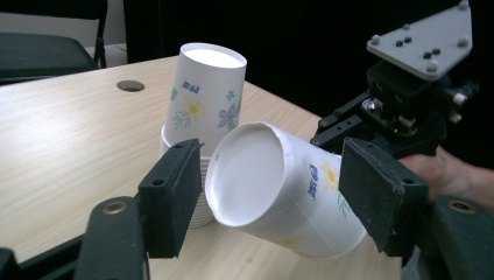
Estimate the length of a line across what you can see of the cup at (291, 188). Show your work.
Physical span ≈ 6.2 cm
Edge pixels: (271, 241), (309, 144)
Span in pixels = √((309 − 271)² + (241 − 144)²) = 104 px
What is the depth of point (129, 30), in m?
1.422
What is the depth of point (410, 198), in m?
0.067
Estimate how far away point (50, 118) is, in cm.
35.6
